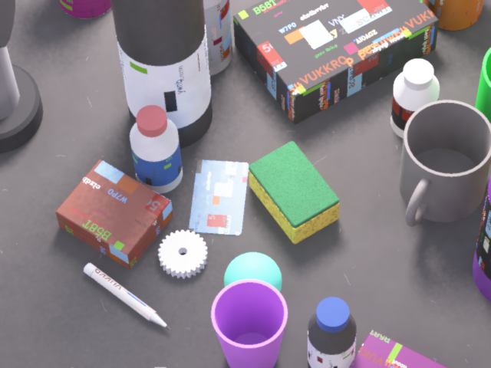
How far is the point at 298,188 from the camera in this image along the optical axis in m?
1.626

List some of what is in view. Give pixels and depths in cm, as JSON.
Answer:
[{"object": "box", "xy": [114, 213], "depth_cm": 162.6}, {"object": "mug", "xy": [448, 151], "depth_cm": 168.5}]

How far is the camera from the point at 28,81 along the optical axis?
1.707 metres

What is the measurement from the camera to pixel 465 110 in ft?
5.298

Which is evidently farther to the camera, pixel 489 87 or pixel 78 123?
pixel 78 123

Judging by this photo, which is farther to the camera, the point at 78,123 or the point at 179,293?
the point at 78,123

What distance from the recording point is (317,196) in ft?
5.318

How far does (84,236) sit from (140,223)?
0.201ft

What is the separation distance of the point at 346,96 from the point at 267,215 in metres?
0.167

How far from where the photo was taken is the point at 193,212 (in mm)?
1660

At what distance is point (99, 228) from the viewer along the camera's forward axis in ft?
5.310

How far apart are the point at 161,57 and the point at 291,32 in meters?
0.202

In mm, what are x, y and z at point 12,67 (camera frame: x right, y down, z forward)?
(-247, -124, 1717)

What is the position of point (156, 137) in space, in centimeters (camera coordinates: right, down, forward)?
(-8.8, -4.6, 159.9)

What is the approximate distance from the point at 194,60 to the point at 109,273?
0.232 meters

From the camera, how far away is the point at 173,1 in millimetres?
1495

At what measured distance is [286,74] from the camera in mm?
1678
